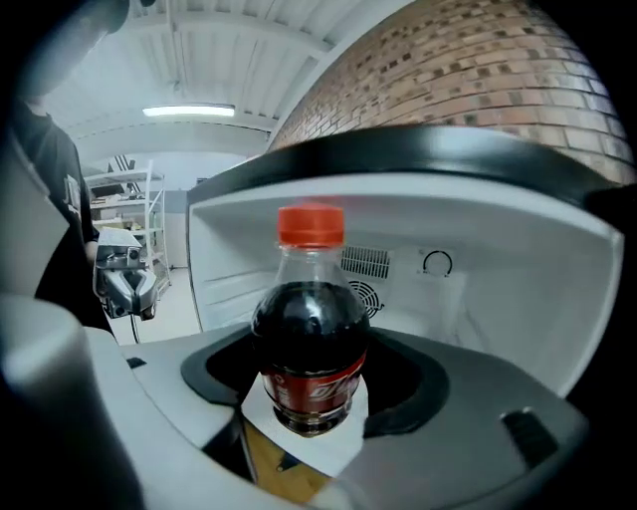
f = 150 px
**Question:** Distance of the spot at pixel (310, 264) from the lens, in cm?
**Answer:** 6.8 cm

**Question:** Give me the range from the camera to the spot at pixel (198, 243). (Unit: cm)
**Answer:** 21.5 cm

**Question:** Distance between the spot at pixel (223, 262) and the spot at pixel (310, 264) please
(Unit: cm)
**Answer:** 25.4 cm

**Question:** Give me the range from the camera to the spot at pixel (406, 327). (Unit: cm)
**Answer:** 25.0 cm

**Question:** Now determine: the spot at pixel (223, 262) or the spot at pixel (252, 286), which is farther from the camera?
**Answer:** The spot at pixel (252, 286)

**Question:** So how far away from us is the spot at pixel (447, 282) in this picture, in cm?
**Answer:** 21.1 cm

